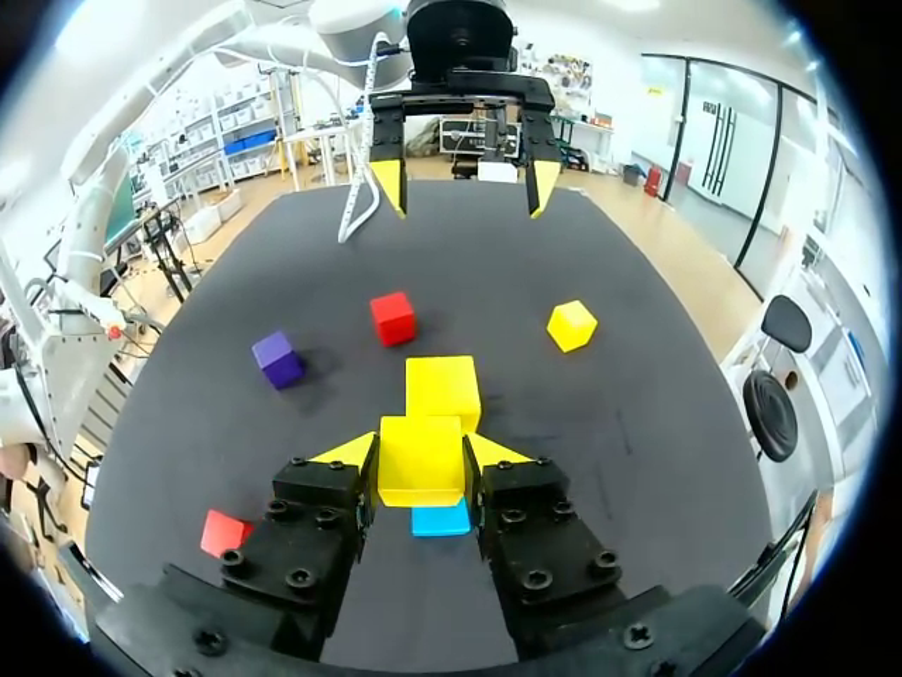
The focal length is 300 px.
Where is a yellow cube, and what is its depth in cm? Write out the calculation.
Pixel: (443, 388)
Edge pixels: (406, 394), (478, 394)
Apparent size = 478 − 406 = 72 px
Real size ≈ 3.0 cm
Depth = focal length × real size ÷ apparent size = 300 × 3.0 ÷ 72 = 12.5 cm
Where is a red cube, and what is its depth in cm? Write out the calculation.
Pixel: (392, 310)
Edge pixels: (387, 295), (401, 342)
Apparent size = √((401 − 387)² + (342 − 295)²) = 49 px
Real size ≈ 4.2 cm
Depth = focal length × real size ÷ apparent size = 300 × 4.2 ÷ 49 = 25.7 cm
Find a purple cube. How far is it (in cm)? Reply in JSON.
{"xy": [279, 363], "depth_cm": 21.1}
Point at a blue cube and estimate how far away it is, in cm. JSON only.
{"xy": [430, 522], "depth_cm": 13.2}
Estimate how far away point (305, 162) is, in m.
3.303
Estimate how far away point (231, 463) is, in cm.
17.2
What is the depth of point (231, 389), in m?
0.218
